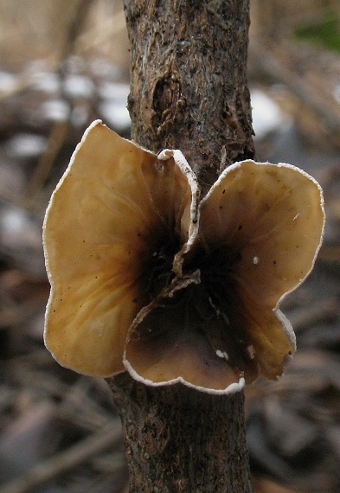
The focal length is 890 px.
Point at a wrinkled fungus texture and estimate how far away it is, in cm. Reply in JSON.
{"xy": [176, 264], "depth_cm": 8.3}
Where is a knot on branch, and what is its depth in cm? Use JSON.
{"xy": [166, 101], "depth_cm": 8.5}
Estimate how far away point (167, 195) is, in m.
0.085
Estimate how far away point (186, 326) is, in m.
0.087
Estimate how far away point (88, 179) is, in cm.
8.2
